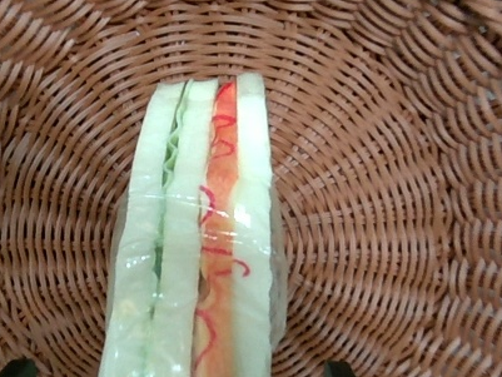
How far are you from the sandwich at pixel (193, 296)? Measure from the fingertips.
3.3 cm away.
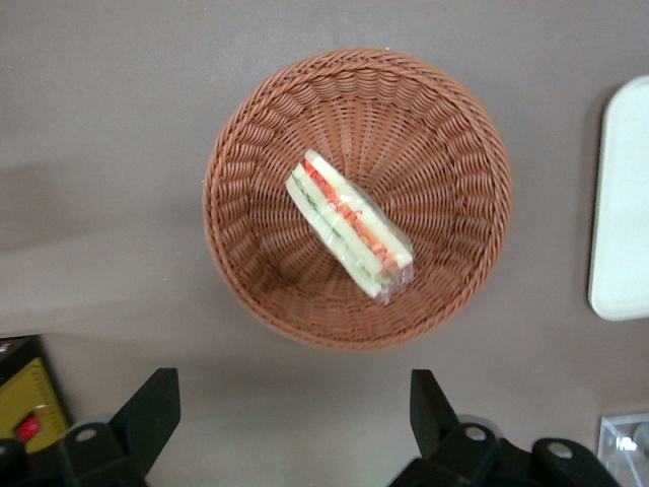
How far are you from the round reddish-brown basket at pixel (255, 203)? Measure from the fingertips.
27.4 cm away.
